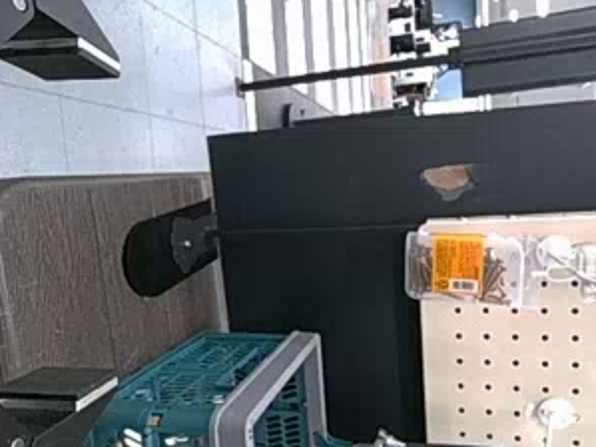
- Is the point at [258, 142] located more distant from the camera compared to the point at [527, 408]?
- yes
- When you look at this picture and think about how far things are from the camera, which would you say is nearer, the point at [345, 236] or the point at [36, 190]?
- the point at [36, 190]
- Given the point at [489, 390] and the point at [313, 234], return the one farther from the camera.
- the point at [313, 234]
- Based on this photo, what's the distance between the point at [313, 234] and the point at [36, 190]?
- 30.9 centimeters
